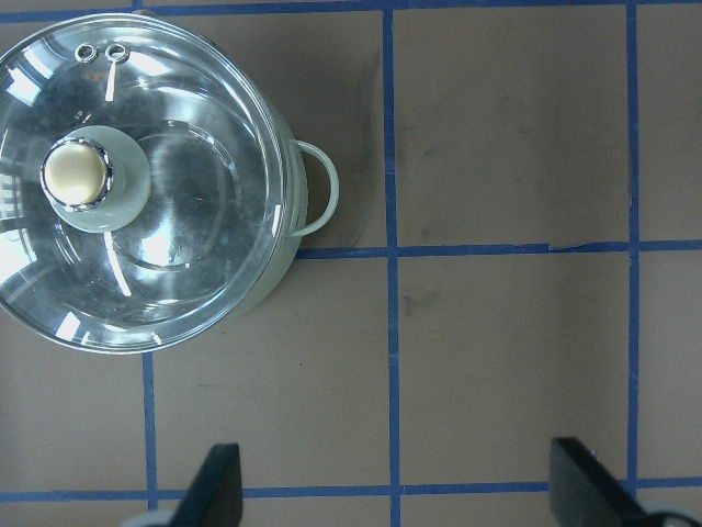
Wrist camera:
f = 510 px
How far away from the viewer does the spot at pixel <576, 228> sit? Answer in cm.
49.4 cm

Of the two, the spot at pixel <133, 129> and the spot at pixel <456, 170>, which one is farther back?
the spot at pixel <456, 170>

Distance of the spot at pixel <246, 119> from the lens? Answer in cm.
37.1 cm

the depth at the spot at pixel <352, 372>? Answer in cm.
50.1 cm

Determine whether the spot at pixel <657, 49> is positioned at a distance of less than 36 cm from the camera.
no

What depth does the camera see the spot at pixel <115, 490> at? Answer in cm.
50.7 cm

